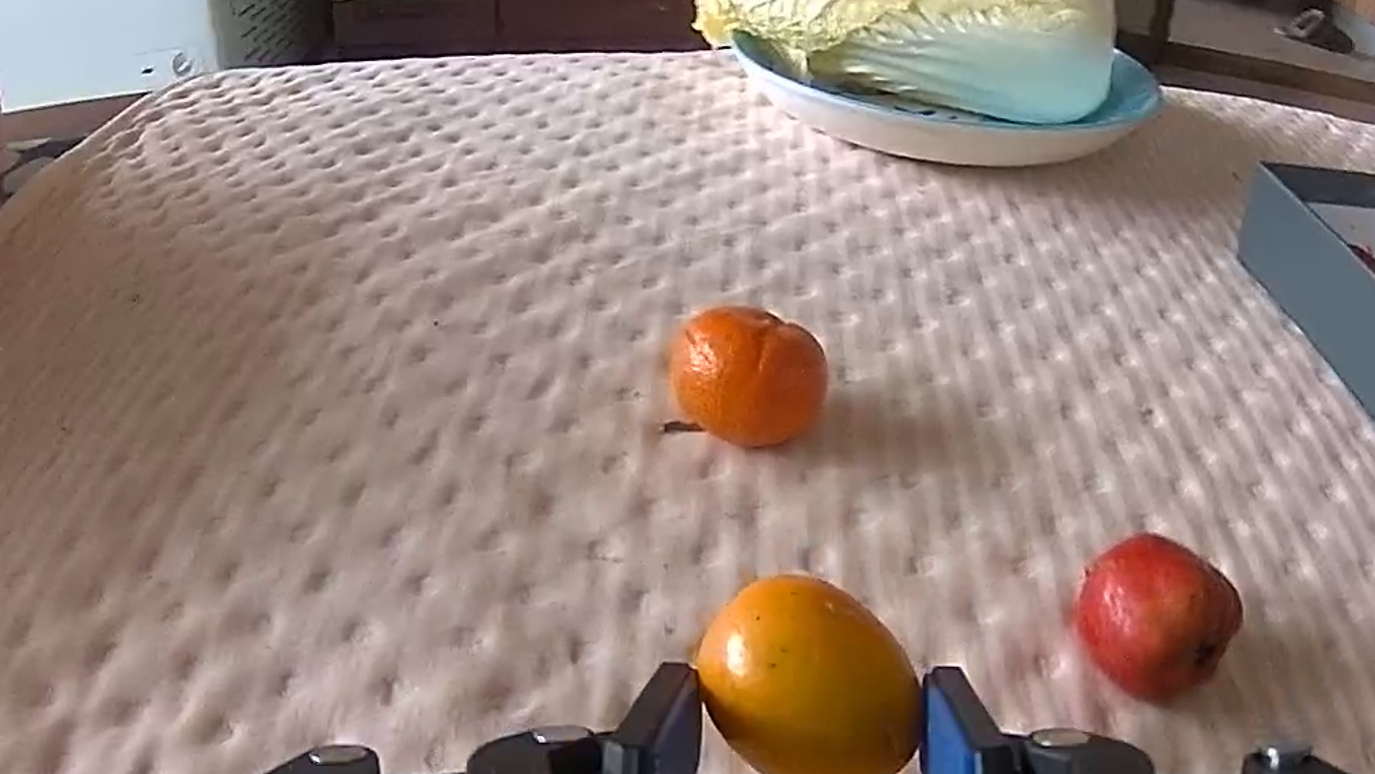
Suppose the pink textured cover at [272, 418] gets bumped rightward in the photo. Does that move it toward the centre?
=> Yes
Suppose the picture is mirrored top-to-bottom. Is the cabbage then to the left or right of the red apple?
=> Left
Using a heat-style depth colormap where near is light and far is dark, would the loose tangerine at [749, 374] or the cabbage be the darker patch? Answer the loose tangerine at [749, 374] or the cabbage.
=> The cabbage
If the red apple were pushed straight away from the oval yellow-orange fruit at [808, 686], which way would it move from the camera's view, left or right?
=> Right
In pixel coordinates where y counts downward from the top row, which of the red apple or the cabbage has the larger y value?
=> The red apple
